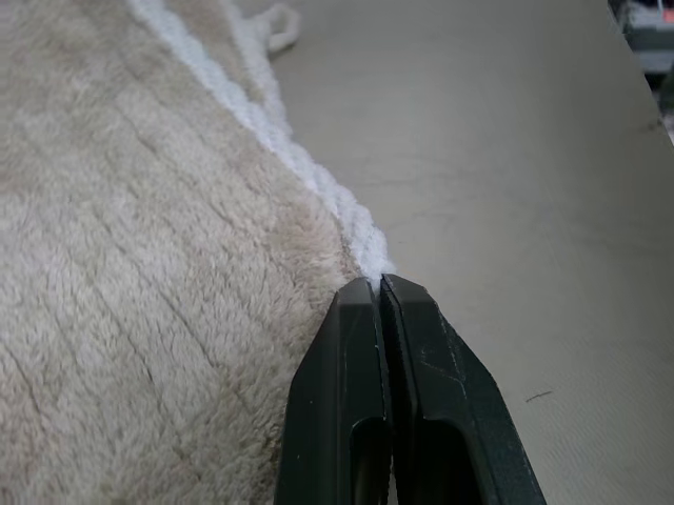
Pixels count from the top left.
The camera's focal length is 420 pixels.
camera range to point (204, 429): 3.1 in
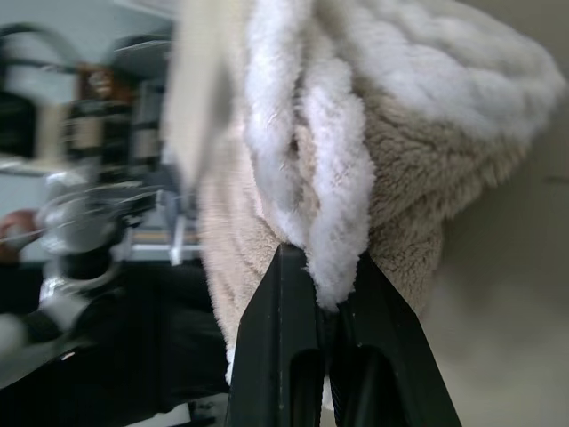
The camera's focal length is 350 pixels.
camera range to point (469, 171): 2.8 in
